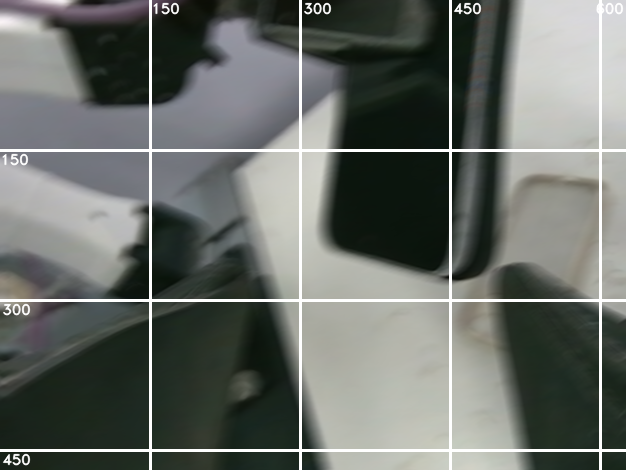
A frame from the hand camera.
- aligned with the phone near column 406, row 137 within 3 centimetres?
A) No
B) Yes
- B)
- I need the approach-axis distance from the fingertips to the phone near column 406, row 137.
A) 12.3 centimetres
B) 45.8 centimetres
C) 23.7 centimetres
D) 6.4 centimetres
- D)
